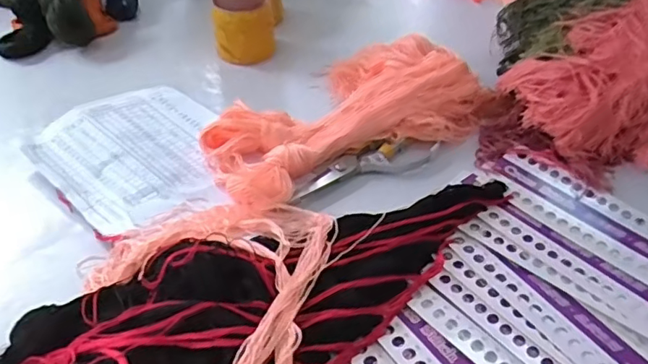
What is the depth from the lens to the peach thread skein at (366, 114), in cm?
64.8
